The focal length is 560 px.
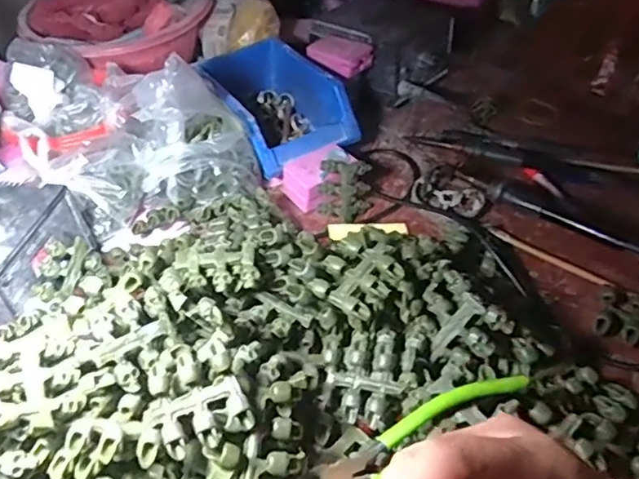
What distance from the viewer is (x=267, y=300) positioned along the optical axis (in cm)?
43.7

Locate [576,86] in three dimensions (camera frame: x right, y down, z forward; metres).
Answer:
(0.296, -0.180, 0.702)

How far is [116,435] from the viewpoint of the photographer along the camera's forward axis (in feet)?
1.017

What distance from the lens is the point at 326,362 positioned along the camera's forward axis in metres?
0.421

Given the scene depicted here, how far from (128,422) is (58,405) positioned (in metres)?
0.043

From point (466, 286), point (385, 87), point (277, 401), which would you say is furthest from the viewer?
point (385, 87)

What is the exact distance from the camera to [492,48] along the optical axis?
882mm

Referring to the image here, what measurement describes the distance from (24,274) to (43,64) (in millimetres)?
275

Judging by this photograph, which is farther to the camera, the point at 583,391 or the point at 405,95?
the point at 405,95

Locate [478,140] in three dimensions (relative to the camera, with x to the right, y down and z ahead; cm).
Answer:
(17.6, -11.1, 66.2)

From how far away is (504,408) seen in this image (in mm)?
388

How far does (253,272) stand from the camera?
406 millimetres

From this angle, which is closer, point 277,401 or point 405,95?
point 277,401

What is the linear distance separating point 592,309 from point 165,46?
540mm

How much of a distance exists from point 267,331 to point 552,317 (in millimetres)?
237

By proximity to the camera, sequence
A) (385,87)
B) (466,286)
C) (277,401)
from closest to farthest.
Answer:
(277,401)
(466,286)
(385,87)

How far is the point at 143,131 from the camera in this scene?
0.568 m

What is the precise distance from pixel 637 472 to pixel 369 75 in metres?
0.482

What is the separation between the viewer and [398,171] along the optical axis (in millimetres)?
640

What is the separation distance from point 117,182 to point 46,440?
0.278 metres

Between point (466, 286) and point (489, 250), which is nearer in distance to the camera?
point (466, 286)

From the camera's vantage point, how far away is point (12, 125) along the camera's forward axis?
0.555 meters

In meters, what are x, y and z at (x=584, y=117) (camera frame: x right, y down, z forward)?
(0.304, -0.143, 0.701)
